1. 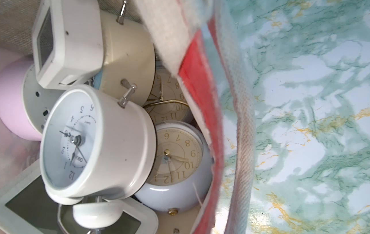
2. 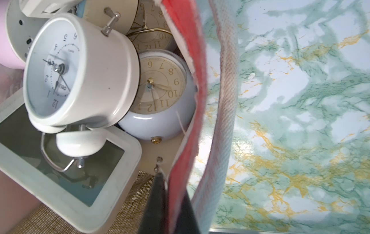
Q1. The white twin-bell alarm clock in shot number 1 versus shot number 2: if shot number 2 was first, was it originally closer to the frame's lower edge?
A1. no

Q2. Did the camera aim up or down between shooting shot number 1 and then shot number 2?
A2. down

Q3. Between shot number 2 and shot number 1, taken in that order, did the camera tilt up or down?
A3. up

